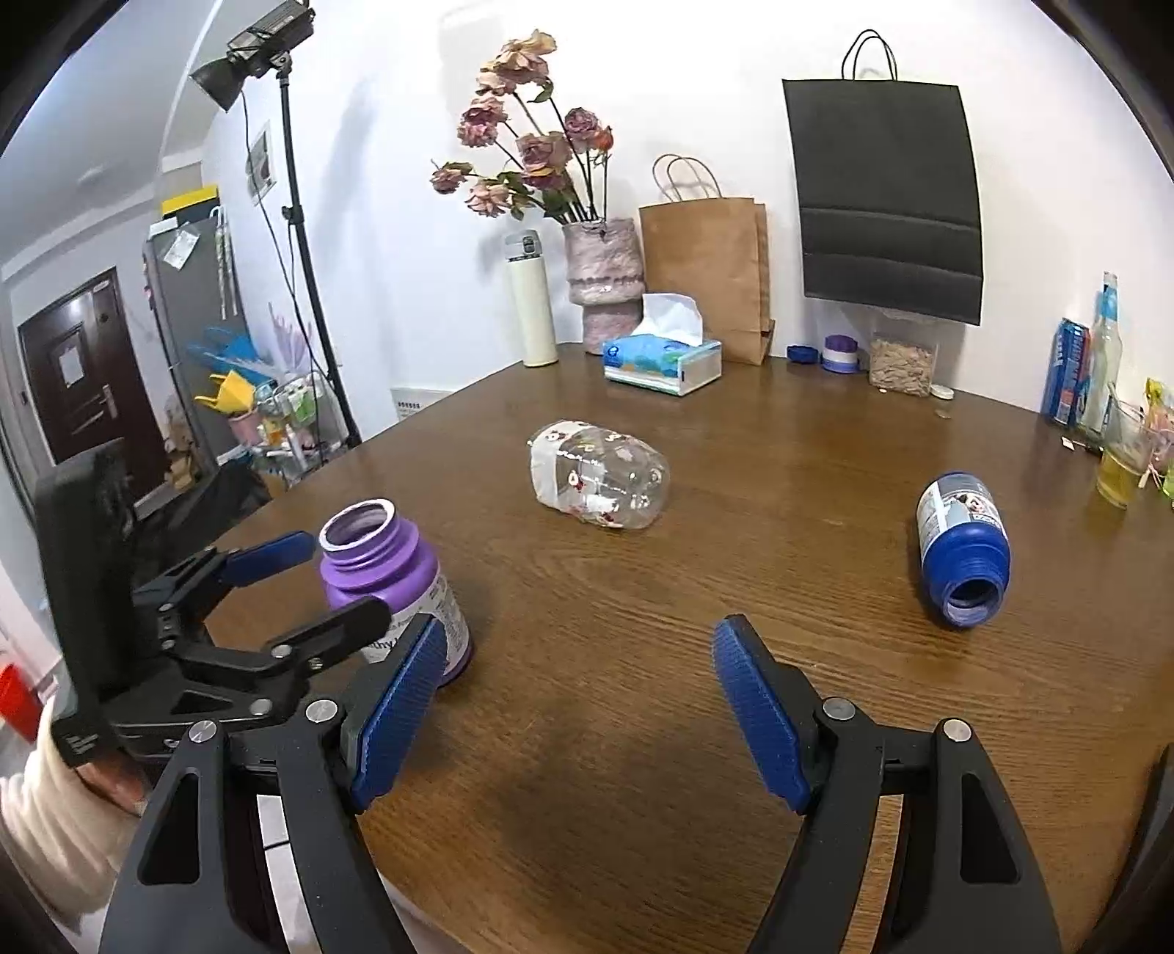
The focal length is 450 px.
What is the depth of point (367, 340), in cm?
135.0
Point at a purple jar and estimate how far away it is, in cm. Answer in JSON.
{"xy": [376, 555], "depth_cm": 19.0}
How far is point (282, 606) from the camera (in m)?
0.298
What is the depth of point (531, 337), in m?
0.726
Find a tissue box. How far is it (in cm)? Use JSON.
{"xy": [654, 362], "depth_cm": 54.7}
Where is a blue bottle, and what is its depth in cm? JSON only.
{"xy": [960, 525], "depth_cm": 19.1}
